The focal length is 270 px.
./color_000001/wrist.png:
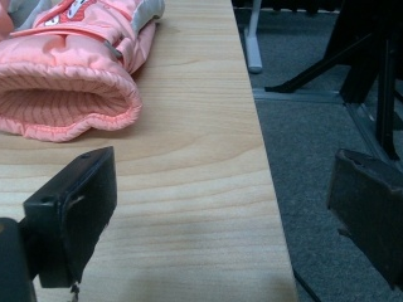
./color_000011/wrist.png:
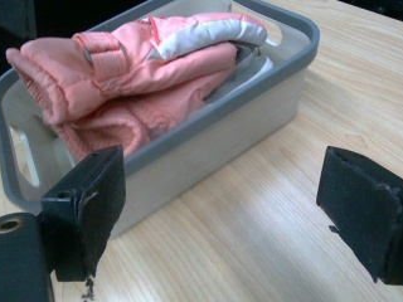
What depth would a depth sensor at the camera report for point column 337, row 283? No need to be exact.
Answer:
It's roughly 0.19 metres from the lens.
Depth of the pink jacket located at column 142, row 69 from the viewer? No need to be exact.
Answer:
Roughly 0.20 metres from the viewpoint.
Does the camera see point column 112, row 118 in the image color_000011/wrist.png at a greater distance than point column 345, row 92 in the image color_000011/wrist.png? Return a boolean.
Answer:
false
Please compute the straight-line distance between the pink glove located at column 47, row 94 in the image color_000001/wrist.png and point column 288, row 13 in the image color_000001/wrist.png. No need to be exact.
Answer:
Around 2.18 metres.
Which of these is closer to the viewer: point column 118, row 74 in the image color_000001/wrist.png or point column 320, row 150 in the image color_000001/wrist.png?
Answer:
Going with point column 118, row 74 in the image color_000001/wrist.png.
